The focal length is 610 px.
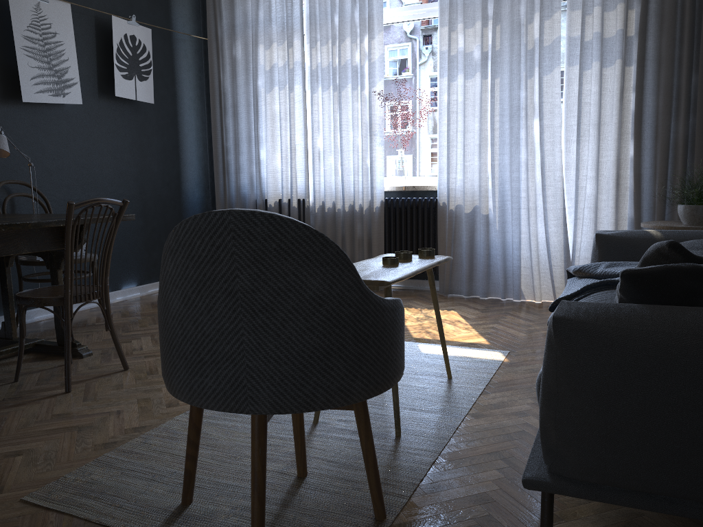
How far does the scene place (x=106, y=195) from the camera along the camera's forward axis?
4550mm

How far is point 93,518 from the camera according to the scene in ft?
5.22

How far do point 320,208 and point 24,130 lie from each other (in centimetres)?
220

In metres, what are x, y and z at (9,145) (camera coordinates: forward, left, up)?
(3.82, 2.15, 0.80)

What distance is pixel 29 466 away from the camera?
1901mm

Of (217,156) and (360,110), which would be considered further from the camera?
(217,156)

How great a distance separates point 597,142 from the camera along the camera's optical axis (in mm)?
4106

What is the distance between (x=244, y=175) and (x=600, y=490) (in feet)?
14.8

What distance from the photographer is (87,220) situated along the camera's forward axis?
2847mm

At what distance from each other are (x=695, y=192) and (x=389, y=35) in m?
2.82

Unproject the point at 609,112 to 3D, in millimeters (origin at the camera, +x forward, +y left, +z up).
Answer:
(4029, -1711, 1062)

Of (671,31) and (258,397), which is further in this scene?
(671,31)

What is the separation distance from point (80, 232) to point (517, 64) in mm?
3022

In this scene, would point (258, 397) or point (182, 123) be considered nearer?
point (258, 397)

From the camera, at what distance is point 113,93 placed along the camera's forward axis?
457 centimetres

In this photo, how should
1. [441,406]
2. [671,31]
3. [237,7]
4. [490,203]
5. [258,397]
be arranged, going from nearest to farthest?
1. [258,397]
2. [441,406]
3. [671,31]
4. [490,203]
5. [237,7]

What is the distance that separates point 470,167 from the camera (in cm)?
445

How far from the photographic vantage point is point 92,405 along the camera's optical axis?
2.43m

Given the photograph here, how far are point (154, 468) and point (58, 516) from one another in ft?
1.03

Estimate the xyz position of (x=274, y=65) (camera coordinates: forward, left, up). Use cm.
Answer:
(507, 64, 173)

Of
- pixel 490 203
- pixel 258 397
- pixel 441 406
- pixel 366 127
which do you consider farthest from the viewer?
pixel 366 127

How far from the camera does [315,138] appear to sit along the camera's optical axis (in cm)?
492

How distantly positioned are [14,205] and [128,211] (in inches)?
38.2
